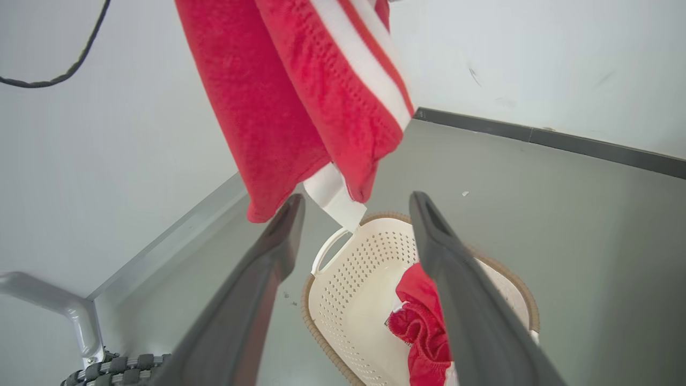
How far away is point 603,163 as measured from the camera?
1.823 feet

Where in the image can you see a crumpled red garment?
(423, 321)

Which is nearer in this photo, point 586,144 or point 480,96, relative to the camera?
point 586,144

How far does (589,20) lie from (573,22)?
2.5cm

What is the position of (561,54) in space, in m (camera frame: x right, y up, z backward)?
(0.421, 0.266, -0.504)

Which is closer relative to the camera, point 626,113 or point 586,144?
point 626,113

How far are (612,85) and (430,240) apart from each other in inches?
25.65

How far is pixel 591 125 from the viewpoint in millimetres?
539

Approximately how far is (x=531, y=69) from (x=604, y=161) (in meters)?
0.253

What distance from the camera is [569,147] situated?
598 mm

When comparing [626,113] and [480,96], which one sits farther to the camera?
[480,96]

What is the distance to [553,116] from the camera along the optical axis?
58.4 cm

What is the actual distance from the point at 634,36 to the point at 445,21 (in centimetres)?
35.0

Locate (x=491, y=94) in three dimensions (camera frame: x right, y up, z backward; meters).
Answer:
(0.362, 0.239, -0.653)

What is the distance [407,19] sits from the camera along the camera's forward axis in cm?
69.0

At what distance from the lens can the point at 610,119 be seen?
1.673 feet

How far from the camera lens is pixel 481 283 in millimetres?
66

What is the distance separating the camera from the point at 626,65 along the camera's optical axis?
442 millimetres
